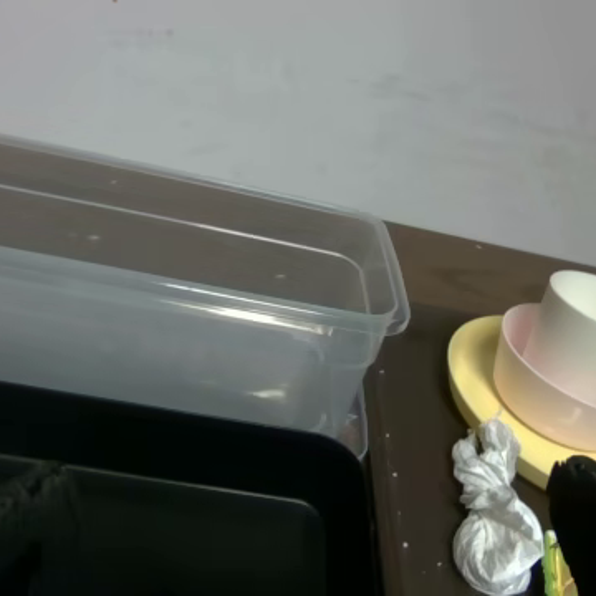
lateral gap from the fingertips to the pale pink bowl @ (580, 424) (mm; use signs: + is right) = 168
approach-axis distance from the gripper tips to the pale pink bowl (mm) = 196
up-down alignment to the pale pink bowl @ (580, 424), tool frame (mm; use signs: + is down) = 145
